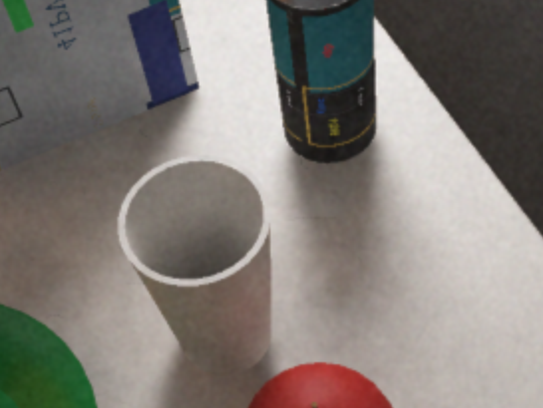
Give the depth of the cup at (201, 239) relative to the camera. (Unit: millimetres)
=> Estimated at 572mm.
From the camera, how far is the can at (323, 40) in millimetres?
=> I'd say 566mm.
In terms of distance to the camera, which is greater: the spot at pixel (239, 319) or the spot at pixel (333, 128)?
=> The spot at pixel (333, 128).
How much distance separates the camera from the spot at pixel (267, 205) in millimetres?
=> Somewhere near 509mm.
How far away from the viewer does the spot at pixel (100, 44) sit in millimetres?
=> Looks like 632mm.
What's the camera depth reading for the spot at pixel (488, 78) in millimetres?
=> Looks like 1126mm.
